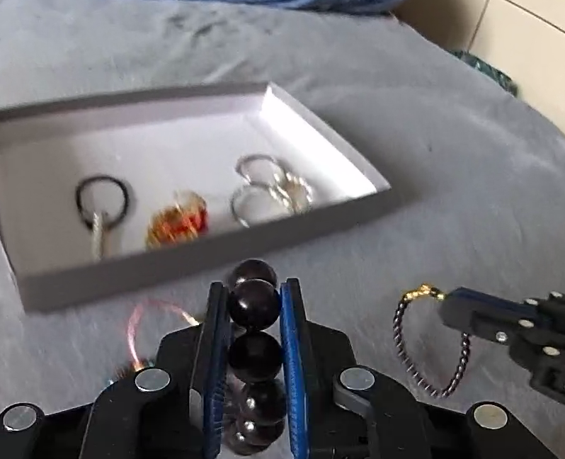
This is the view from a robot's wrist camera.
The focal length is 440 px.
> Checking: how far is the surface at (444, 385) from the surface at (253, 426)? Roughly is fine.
8 inches.
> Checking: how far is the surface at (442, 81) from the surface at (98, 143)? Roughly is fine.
26 inches.
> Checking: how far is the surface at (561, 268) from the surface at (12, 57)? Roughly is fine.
27 inches.
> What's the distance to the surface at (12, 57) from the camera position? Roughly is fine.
17 inches.
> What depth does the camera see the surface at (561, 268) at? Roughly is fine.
16 inches.
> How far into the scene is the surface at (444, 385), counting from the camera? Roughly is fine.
10 inches.
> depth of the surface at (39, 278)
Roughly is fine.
8 inches.
